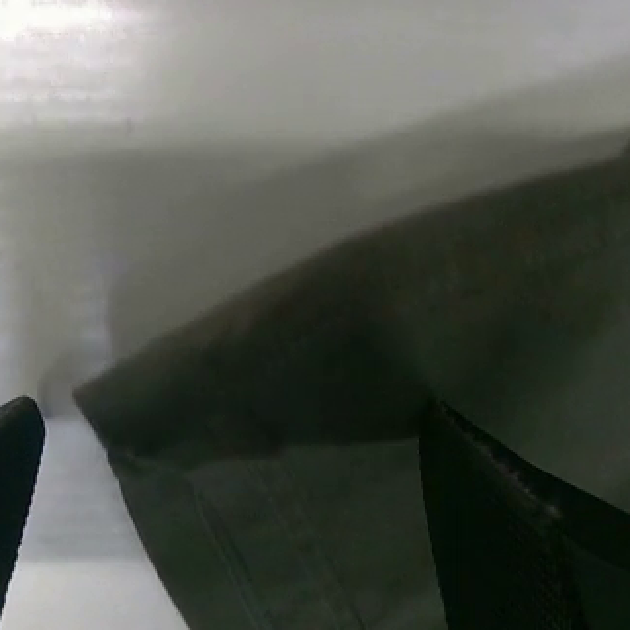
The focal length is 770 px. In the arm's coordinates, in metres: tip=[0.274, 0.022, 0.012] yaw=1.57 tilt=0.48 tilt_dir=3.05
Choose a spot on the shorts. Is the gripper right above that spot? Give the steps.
Shorts: at (315, 578)
Spot straight below the gripper: (225, 406)
Gap right in the image ≈ 0.019 m
Gap up in the image ≈ -0.044 m
Image right, in the arm's axes = (cos(yaw), sin(yaw)) = (cos(1.57), sin(1.57)) = (0.001, 1.000)
Image up, in the arm's axes = (-sin(yaw), cos(yaw)) = (-1.000, 0.001)
Move = gap right × image right + gap up × image up = 0.019 × (0.001, 1.000) + (-0.044) × (-1.000, 0.001) = (0.044, 0.019) m
Goal = tip + move = (0.274, 0.022) + (0.044, 0.019) = (0.318, 0.041) m
Distance to move = √(0.044² + 0.019²) = 0.048 m
Lined up (within 0.02 m)? 0.048 ≥ 0.02, so no
